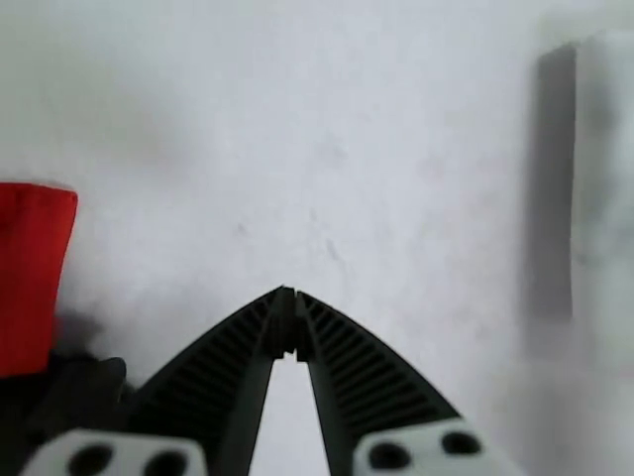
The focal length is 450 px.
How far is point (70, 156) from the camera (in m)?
0.17
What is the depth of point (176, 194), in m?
0.18
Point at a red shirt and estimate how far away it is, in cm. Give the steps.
Position in the image: (30, 269)
Endpoints: (39, 184), (39, 371)
Size in pixels = 371 - 184 = 187 px
Actual size ~ 7.4 cm
Depth = focal length * actual size / size in pixels = 450 * 7.4 / 187 = 17.8 cm
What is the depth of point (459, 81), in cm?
15.8
